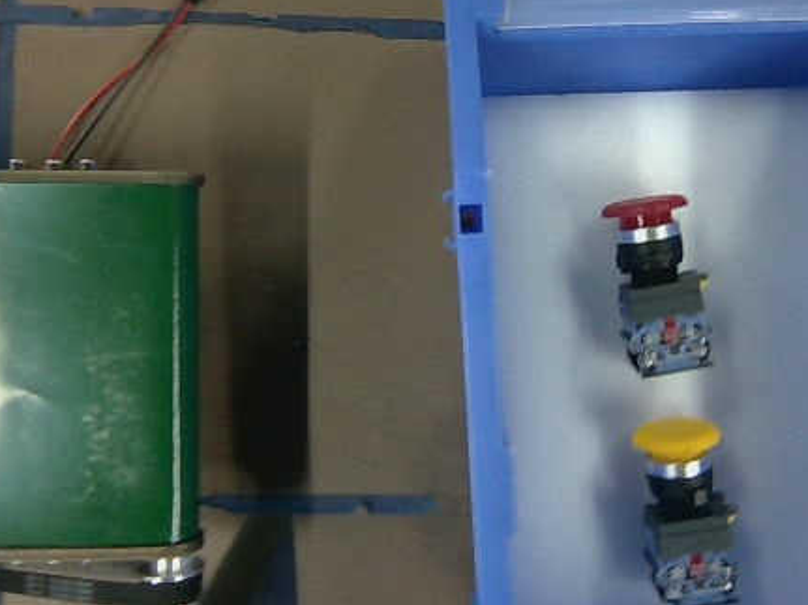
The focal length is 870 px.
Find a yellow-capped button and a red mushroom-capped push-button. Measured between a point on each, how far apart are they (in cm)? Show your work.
Yellow-capped button: pixel (677, 441), depth: about 38.1 cm
Red mushroom-capped push-button: pixel (634, 212), depth: about 38.0 cm
Offset in the image plane: about 10.2 cm
Depth offset = 38.1 - 38.0 = 0.1 cm
Straight-line distance = sqrt(offset in the image plane^2 + depth offset^2) = sqrt(10.2^2 + 0.1^2) = 10.2 cm
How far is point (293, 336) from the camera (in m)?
0.43
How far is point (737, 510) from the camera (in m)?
0.41
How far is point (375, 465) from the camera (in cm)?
43.5
